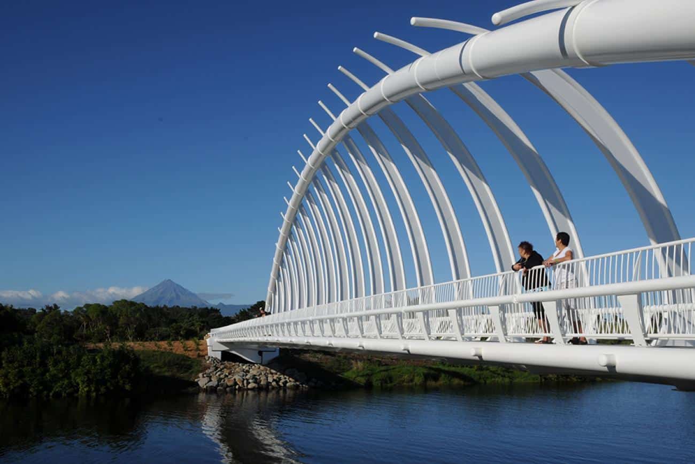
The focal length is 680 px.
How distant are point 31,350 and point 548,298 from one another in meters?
34.9

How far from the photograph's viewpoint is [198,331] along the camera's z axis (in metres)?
58.1

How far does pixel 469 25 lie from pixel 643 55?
604 centimetres

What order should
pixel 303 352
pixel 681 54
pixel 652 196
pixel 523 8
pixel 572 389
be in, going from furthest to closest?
pixel 303 352, pixel 572 389, pixel 652 196, pixel 523 8, pixel 681 54

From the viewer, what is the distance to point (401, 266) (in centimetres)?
2448

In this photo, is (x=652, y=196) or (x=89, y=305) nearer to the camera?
(x=652, y=196)

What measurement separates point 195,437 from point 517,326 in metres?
18.7

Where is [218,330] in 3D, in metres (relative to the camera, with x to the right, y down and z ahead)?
(-8.31, 6.33, 43.72)

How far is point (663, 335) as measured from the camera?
312 inches

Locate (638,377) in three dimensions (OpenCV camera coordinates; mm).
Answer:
(3654, 1825, 8523)

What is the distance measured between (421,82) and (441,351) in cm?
724

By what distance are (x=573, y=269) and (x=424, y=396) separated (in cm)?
2901

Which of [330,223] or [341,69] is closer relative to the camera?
[341,69]

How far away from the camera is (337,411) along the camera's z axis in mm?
32219

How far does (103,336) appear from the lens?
178ft

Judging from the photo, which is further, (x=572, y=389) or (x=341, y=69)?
(x=572, y=389)

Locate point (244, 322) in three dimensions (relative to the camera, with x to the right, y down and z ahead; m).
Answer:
(-5.26, 4.65, 34.72)

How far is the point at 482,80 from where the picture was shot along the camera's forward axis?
1328cm

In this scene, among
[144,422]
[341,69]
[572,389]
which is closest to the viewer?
[341,69]

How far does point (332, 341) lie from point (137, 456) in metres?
9.07

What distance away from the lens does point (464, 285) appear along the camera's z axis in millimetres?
13875

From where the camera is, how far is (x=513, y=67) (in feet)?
36.2

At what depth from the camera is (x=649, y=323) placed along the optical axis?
825 centimetres
